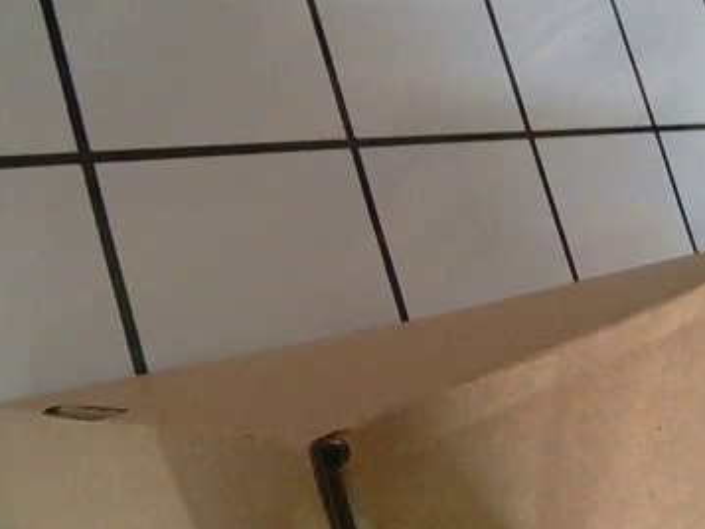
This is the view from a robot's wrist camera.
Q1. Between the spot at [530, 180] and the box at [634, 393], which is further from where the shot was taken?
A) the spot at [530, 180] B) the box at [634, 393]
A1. A

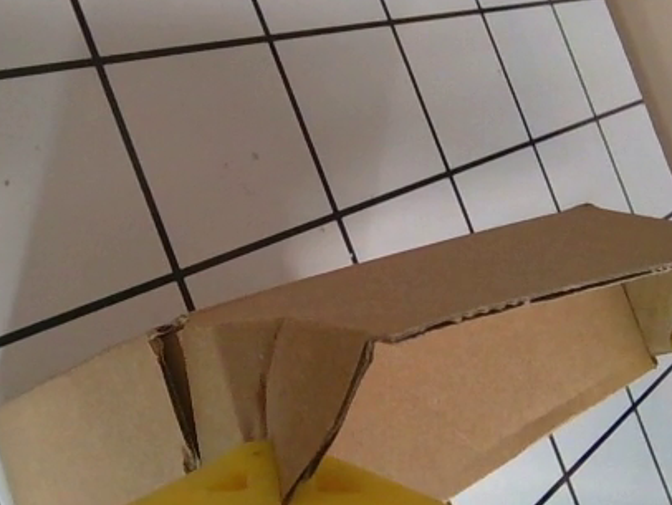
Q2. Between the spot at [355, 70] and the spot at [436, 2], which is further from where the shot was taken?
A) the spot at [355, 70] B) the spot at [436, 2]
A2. B

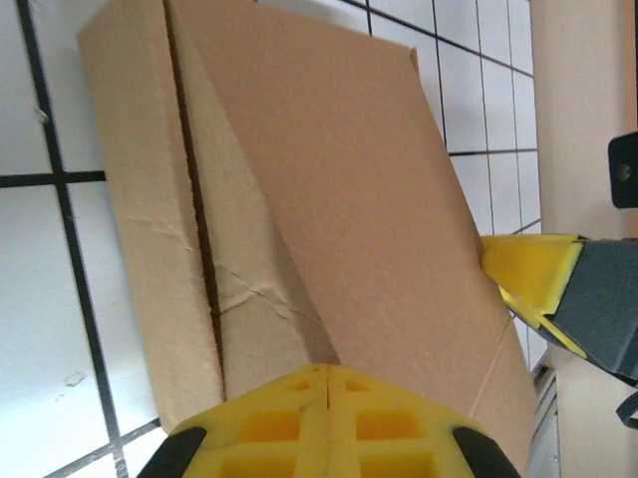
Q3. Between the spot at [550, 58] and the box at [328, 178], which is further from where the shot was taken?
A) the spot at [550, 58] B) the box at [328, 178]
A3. A

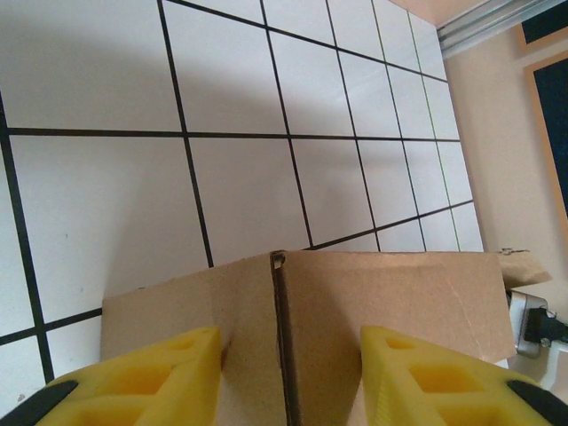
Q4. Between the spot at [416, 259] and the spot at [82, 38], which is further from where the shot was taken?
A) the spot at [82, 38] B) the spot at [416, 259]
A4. A

